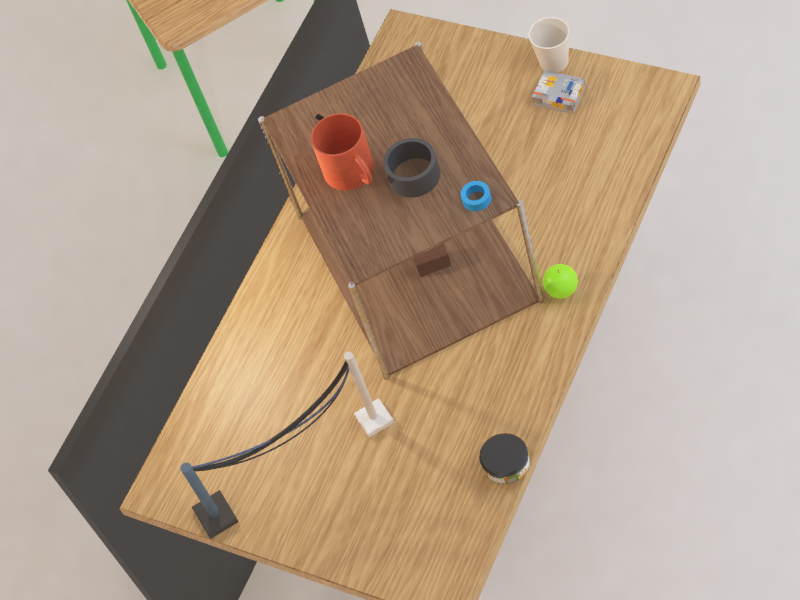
> please estimate depth for the box at pixel 558,92
About 11.5 ft.
> What's the distance to the surface at 285,95 from the camera position?
About 11.8 ft.
> What's the depth to the block at pixel 432,260?
About 10.9 ft.
> From this vantage point, how far off is the can at pixel 504,458?
About 10.1 ft.
> Check if the surface at 795,72 is closer to camera than the surface at 116,531.
No.
> If you stretched a string from the mug at pixel 342,151 straight to the box at pixel 558,92, how long would it be?
About 1.8 ft.
> Quick one: depth of the mug at pixel 342,151?
About 10.3 ft.
> In terms of distance to the camera, which is greater: the surface at 739,584 or the surface at 421,262?
The surface at 739,584.
